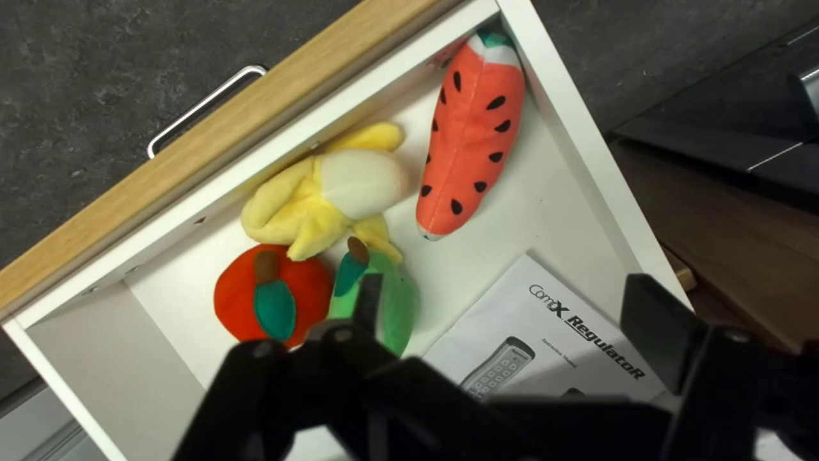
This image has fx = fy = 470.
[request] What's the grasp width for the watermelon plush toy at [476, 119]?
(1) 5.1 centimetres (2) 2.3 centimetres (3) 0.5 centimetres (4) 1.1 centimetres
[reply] (1) 5.1 centimetres
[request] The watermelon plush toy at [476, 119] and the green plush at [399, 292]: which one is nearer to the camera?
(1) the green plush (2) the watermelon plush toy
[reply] (2) the watermelon plush toy
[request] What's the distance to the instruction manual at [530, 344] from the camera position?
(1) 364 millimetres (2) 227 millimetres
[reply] (1) 364 millimetres
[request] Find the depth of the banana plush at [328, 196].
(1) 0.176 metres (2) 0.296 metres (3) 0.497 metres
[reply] (2) 0.296 metres
